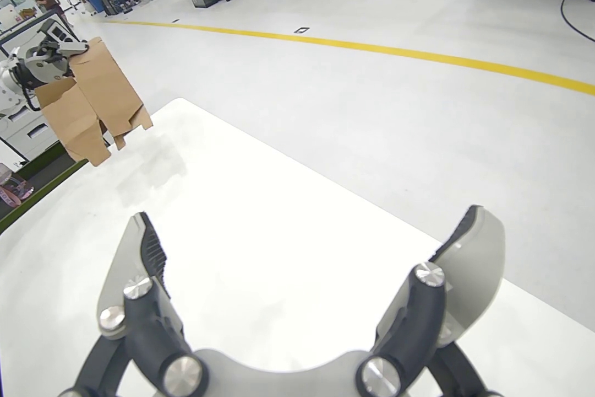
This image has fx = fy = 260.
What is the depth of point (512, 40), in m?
1.559
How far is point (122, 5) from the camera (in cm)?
357.3
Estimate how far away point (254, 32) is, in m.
2.309
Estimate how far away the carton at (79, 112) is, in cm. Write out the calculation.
Physical size: about 15.9 cm
Edges: (53, 130), (127, 80)
Apparent size = sqrt((127 - 53)^2 + (130 - 80)^2) = 89 px
Distance from the camera = focal length * physical size / apparent size = 260 * 15.9 / 89 = 46.4 cm
